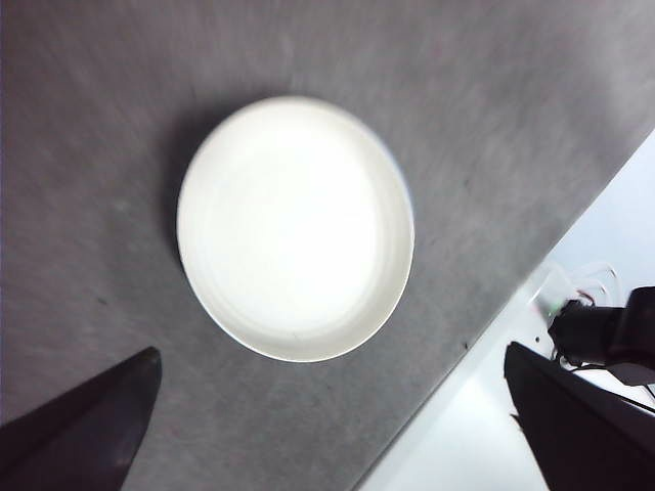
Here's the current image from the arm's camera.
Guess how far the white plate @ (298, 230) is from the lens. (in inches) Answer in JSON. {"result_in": 15}
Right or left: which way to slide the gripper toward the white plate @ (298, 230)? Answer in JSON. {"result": "left"}
